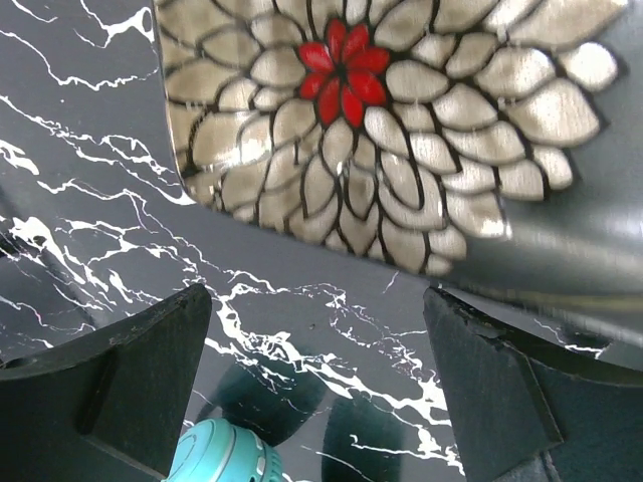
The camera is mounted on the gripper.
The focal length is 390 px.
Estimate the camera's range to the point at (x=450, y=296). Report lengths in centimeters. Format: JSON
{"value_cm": 13.1}

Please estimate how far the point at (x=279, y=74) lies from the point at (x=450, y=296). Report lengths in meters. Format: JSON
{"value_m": 0.092}

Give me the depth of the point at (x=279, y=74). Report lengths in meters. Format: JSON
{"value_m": 0.125}

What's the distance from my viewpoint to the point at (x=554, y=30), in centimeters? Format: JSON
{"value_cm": 9.8}

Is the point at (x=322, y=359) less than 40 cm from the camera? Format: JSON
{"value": true}

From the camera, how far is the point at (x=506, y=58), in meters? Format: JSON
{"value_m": 0.104}

